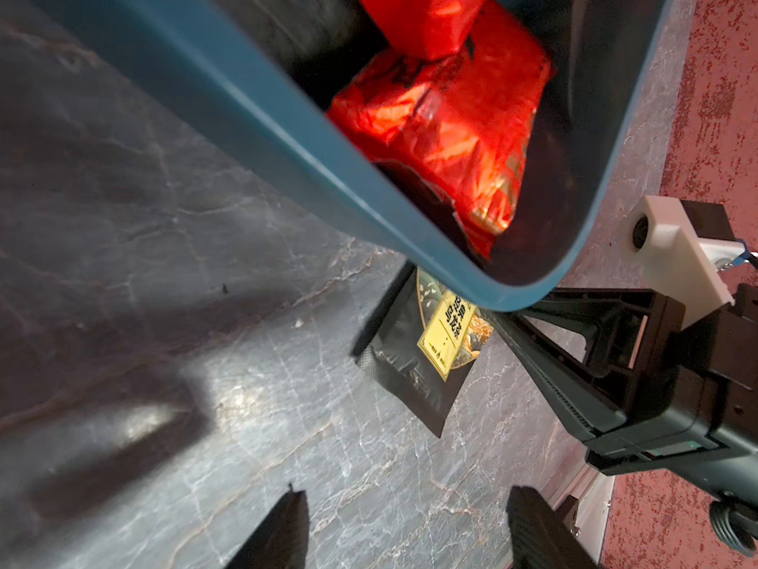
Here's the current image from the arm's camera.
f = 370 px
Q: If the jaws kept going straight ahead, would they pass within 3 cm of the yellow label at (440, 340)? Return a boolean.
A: True
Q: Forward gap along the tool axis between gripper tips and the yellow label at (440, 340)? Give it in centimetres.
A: 8.1
